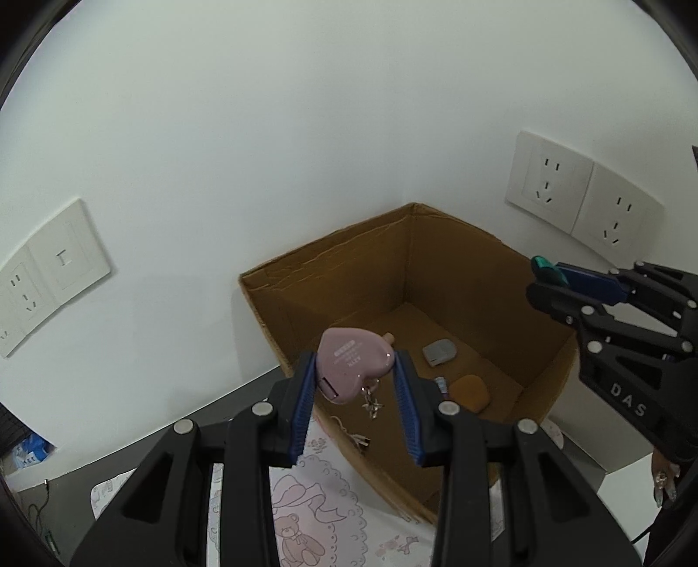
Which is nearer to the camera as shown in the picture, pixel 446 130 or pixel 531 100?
pixel 531 100

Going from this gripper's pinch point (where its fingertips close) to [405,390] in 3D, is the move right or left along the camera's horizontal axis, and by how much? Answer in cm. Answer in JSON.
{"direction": "right", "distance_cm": 1.8}

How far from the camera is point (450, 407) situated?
0.246 ft

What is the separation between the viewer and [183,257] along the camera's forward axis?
24.3 cm

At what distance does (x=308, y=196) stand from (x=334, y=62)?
0.167m

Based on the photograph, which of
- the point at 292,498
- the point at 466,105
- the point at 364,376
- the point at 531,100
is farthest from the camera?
the point at 292,498

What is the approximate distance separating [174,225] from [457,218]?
344 millimetres

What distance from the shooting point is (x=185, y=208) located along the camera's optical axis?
8.60 inches

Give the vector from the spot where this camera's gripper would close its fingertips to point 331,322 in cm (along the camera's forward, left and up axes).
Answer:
(28.8, 3.7, -1.9)

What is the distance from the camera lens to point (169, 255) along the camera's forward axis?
0.760 feet

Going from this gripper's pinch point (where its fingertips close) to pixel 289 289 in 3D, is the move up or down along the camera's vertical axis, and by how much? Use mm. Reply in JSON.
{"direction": "up", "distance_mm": 34}

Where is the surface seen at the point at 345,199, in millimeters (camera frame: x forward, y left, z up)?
(340, 13, 117)

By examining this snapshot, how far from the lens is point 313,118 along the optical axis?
24.9cm

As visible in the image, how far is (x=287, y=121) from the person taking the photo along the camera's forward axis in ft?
0.768

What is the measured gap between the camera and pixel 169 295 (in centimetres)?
25.2

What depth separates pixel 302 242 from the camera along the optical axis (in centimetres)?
33.7

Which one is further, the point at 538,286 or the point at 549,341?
the point at 549,341

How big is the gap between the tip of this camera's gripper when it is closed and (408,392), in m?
0.047

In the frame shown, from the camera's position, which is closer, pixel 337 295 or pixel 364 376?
pixel 364 376

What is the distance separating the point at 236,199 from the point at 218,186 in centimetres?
2.6

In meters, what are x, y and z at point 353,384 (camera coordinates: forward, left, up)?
(0.108, 0.001, -0.040)

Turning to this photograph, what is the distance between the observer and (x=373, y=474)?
0.139 m

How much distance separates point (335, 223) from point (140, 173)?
0.252 meters

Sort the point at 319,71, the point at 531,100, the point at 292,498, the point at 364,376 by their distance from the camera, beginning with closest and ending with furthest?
the point at 364,376 < the point at 531,100 < the point at 319,71 < the point at 292,498

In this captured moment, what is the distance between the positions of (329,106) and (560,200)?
10.50 inches

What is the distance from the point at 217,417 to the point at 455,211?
482mm

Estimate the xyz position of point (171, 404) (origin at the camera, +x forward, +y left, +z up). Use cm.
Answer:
(32.7, 29.5, -18.6)
